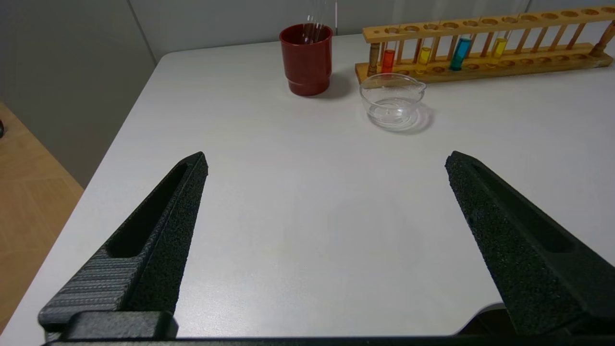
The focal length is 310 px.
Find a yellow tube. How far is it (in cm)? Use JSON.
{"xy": [425, 51], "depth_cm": 49.2}
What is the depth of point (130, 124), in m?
0.49
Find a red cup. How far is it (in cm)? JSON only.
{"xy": [306, 58], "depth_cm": 45.8}
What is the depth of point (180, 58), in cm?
63.5
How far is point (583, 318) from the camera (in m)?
0.06
